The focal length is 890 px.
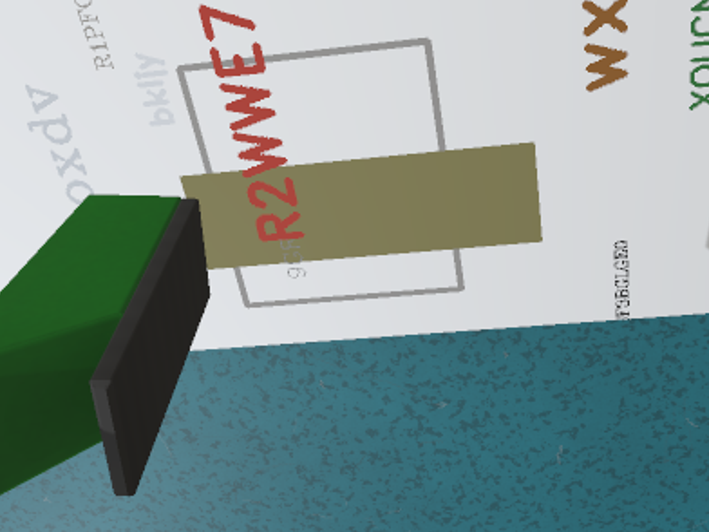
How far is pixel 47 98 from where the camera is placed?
188mm

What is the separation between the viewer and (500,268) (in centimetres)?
19.9

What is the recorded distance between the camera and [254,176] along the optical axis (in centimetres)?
19.3

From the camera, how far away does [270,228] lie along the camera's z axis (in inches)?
7.88
